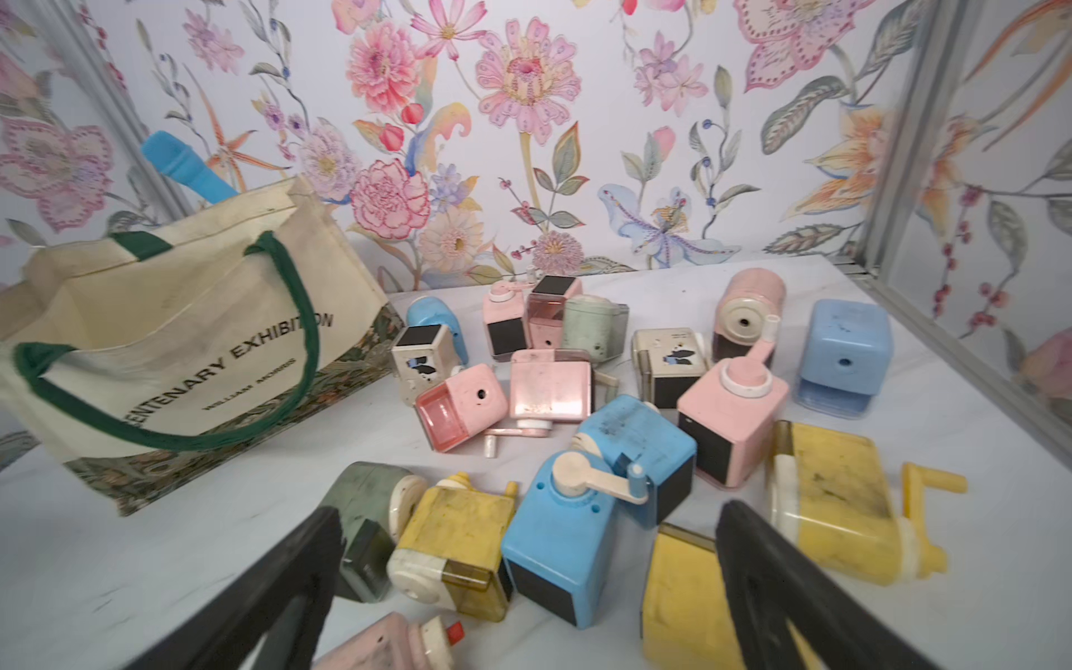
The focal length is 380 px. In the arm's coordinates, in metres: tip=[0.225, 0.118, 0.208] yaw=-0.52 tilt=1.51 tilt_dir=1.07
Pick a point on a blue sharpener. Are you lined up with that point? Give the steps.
Blue sharpener: at (556, 539)
Spot straight below the gripper: below the picture
Gap right in the picture ≈ -0.008 m
Gap up in the picture ≈ 0.081 m
Picture right, in the arm's axes = (cos(yaw), sin(yaw)) = (cos(-0.52), sin(-0.52)) = (0.868, -0.497)
Picture up, in the arm's axes = (-sin(yaw), cos(yaw)) = (0.497, 0.868)
Move = gap right * picture right + gap up * picture up = -0.008 * (0.868, -0.497) + 0.081 * (0.497, 0.868) = (0.033, 0.074) m
Goal = tip + move = (0.225, 0.118) + (0.033, 0.074) = (0.258, 0.192) m
Distance to move = sqrt(0.033^2 + 0.074^2) = 0.081 m
Lined up (within 0.02 m)? 0.081 >= 0.02, so no
